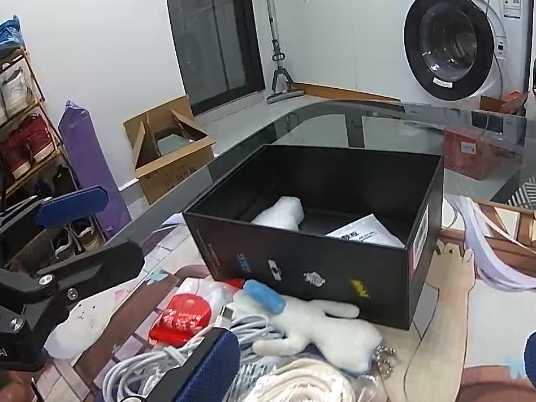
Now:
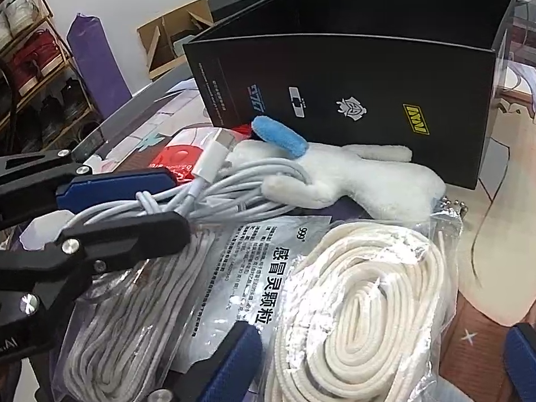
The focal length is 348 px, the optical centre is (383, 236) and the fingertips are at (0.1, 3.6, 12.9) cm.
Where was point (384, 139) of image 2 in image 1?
[340, 298]
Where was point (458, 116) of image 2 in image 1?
[388, 287]
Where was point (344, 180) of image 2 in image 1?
[310, 334]
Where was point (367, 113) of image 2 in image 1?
[326, 282]
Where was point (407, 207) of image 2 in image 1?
[350, 358]
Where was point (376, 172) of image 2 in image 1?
[332, 329]
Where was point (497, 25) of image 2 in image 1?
[424, 193]
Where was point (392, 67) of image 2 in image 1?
[340, 258]
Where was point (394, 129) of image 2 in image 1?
[346, 293]
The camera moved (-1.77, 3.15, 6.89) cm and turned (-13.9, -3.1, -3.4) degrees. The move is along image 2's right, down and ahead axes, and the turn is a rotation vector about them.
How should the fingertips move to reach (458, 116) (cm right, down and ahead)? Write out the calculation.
Same point in image 1: (388, 287)
Lens distortion: too large to triangulate
Depth by eye ≈ 13.8 cm
Right of the camera ≈ 3.2 cm
Down from the camera ≈ -5.1 cm
From the fingertips = (right, down, depth) - fingertips = (3.2, -5.1, 13.8) - (0.1, 3.6, 12.9) = (3.1, -8.7, 0.9) cm
Is that point where the fingertips would close? no
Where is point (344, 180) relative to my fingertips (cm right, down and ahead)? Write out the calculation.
Same point in image 1: (310, 334)
Lens distortion: too large to triangulate
Depth by eye ≈ 15.2 cm
Right of the camera = (x - centre x) × depth / focal length = (344 - 383) × 15.2 / 348 = -1.7 cm
Down from the camera = (y - centre y) × depth / focal length = (180 - 236) × 15.2 / 348 = -2.4 cm
From the fingertips = (right, down, depth) - fingertips = (-1.7, -2.4, 15.2) - (0.1, 3.6, 12.9) = (-1.8, -6.0, 2.3) cm
Is that point where the fingertips would close? no
